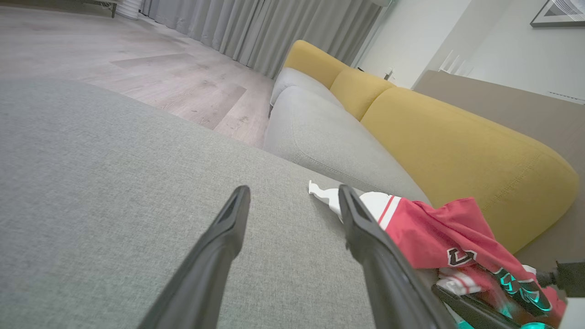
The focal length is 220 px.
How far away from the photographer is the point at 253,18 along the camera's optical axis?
2.984 metres

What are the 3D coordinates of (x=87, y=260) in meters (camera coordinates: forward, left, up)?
(0.135, 0.129, -0.053)

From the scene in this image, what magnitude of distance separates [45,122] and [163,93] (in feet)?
3.967

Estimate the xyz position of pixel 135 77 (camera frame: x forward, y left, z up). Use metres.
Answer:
(1.234, 0.891, 0.554)

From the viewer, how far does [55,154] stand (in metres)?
0.184

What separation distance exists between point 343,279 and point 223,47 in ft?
11.921

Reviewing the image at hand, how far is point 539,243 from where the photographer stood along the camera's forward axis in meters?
0.720

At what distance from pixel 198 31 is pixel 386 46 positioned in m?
2.465

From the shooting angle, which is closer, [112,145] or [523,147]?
[112,145]

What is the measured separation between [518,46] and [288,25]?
2615mm

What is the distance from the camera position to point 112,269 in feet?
0.452

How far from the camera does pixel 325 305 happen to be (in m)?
0.185

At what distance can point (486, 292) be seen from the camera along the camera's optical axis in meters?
0.243

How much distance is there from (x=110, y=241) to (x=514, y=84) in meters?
1.939

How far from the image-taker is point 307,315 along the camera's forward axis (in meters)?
0.172

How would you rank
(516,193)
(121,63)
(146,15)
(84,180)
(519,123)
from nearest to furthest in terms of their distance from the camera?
(84,180)
(516,193)
(519,123)
(121,63)
(146,15)

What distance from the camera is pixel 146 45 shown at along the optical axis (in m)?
1.800

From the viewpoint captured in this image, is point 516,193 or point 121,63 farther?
point 121,63

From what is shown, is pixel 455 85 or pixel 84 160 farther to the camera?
pixel 455 85

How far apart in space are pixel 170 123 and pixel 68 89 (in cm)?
12.6

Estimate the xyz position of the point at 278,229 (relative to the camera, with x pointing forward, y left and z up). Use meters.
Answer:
(0.233, 0.016, -0.056)

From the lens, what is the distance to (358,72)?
2.142m

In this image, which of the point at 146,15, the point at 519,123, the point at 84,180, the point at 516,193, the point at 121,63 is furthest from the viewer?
the point at 146,15
